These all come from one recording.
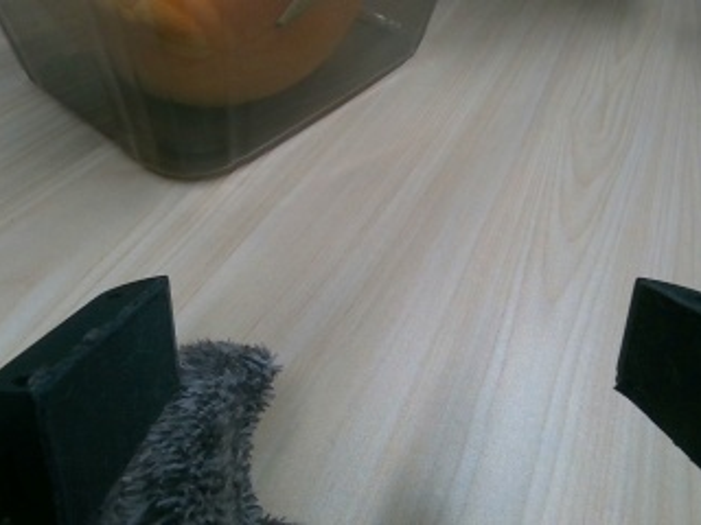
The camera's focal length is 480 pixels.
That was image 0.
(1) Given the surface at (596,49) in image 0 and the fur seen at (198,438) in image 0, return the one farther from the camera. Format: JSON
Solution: {"estimate": "surface at (596,49) in image 0"}
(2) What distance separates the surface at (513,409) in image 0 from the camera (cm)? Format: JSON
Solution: {"estimate_cm": 16.0}
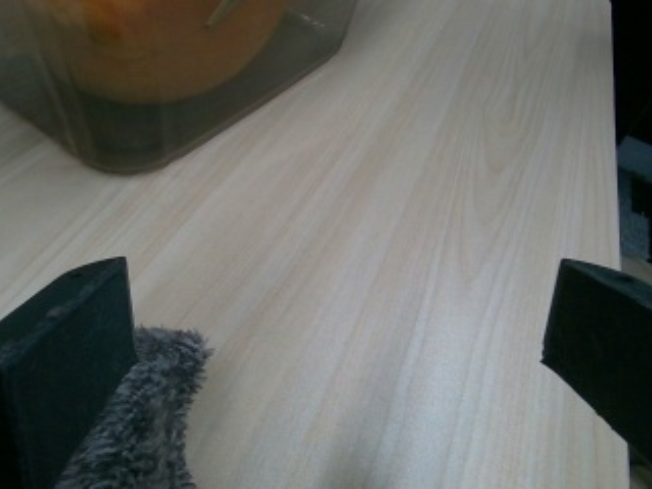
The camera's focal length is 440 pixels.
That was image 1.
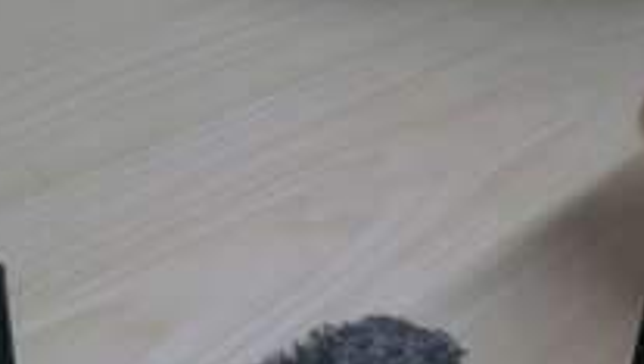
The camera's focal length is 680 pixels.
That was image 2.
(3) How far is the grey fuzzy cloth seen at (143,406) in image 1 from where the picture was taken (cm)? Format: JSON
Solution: {"estimate_cm": 10.2}
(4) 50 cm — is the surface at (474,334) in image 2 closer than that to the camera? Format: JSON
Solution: {"estimate": true}
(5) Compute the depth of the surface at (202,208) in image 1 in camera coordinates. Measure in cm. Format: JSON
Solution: {"estimate_cm": 19.2}
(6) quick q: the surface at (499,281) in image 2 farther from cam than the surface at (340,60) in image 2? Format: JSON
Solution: {"estimate": false}
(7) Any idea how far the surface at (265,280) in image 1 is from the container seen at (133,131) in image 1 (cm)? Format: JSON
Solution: {"estimate_cm": 8.3}
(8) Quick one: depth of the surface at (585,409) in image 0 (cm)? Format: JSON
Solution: {"estimate_cm": 16.4}
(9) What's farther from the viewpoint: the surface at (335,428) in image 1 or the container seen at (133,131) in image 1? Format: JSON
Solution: {"estimate": "container seen at (133,131) in image 1"}
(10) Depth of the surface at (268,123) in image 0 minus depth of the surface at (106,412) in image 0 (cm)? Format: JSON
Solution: {"estimate_cm": 14.3}
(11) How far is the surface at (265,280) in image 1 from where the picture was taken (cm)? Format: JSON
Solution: {"estimate_cm": 17.6}
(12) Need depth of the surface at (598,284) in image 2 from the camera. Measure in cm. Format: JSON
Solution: {"estimate_cm": 22.0}
